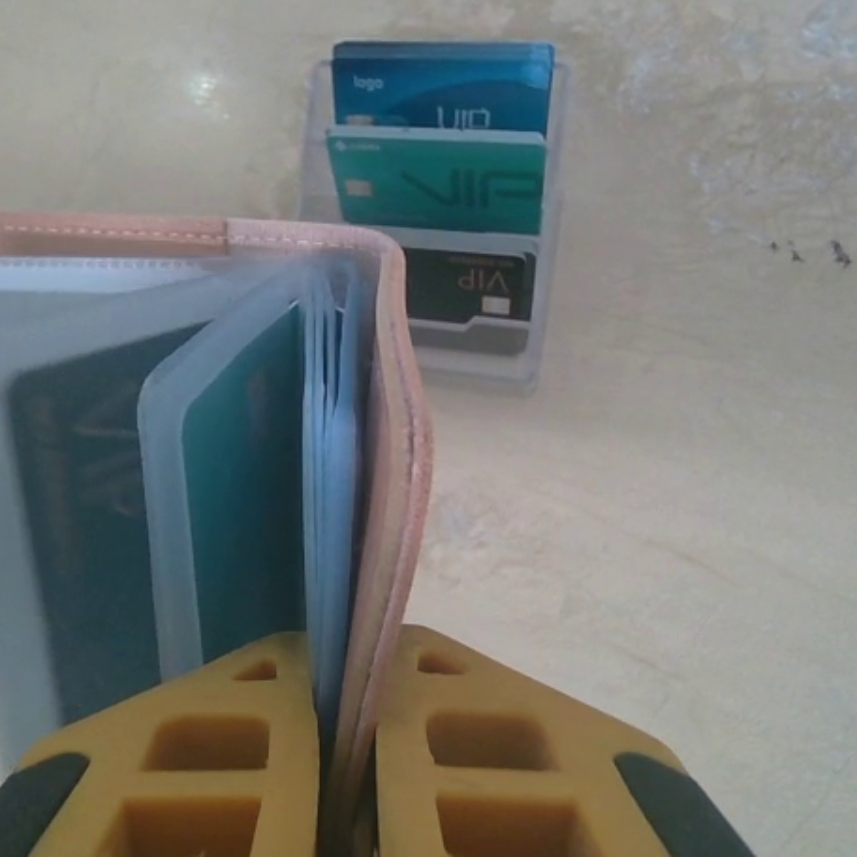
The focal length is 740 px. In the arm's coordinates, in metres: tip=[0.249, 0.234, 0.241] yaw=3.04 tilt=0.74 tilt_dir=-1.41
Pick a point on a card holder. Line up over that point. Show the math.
Card holder: at (399, 388)
Spot straight below the gripper: (483, 607)
Offset right in the picture ≈ 0.011 m (as if seen from straight overhead; perspective puts the point's pixel left of the landing spot)
Offset up in the picture ≈ 0.029 m
Picture right, in the arm's axes = (cos(yaw), sin(yaw)) = (cos(3.04), sin(3.04)) = (-0.995, 0.101)
Picture up, in the arm's axes = (-sin(yaw), cos(yaw)) = (-0.101, -0.995)
Move = offset right × picture right + offset up × picture up = 0.011 × (-0.995, 0.101) + 0.029 × (-0.101, -0.995) = (-0.014, -0.028) m
Goal = tip + move = (0.249, 0.234) + (-0.014, -0.028) = (0.235, 0.206) m
Distance to move = √((-0.014)² + (-0.028)²) = 0.031 m
Lined up to begin with (within 0.02 m)? 0.031 ≥ 0.02, so no
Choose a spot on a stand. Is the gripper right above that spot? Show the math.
Stand: at (442, 365)
Spot straight below the gripper: (483, 607)
Offset right in the picture ≈ -0.013 m
Offset up in the picture ≈ 0.105 m
Picture right, in the arm's axes = (cos(yaw), sin(yaw)) = (cos(3.04), sin(3.04)) = (-0.995, 0.101)
Picture up, in the arm's axes = (-sin(yaw), cos(yaw)) = (-0.101, -0.995)
Move = offset right × picture right + offset up × picture up = -0.013 × (-0.995, 0.101) + 0.105 × (-0.101, -0.995) = (0.002, -0.106) m
Goal = tip + move = (0.249, 0.234) + (0.002, -0.106) = (0.251, 0.128) m
Distance to move = √(0.002² + (-0.106)²) = 0.106 m
Lined up (within 0.02 m)? 0.106 ≥ 0.02, so no
